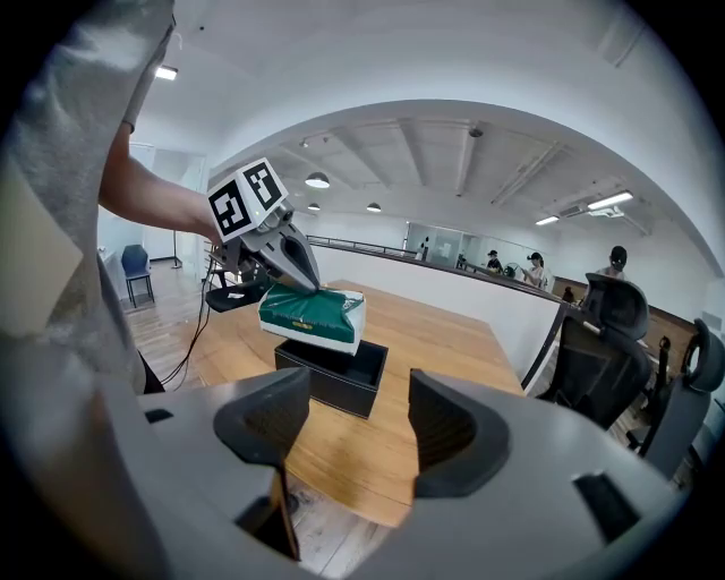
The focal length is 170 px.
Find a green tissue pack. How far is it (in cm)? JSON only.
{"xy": [307, 314], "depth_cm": 22.7}
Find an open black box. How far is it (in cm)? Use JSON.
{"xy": [330, 375], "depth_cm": 27.5}
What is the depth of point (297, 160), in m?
4.348
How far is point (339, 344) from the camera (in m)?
0.222
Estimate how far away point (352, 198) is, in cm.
662.7
